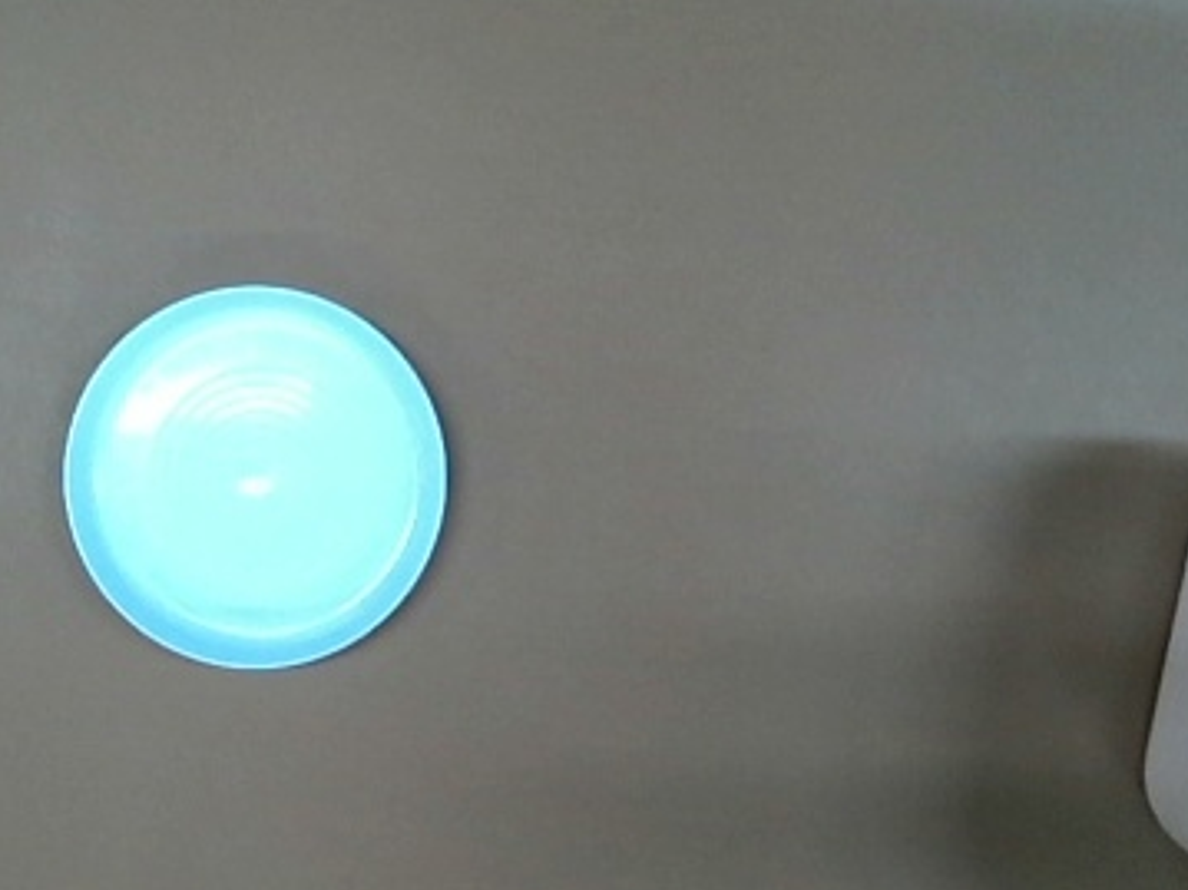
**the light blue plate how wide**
18.5 centimeters

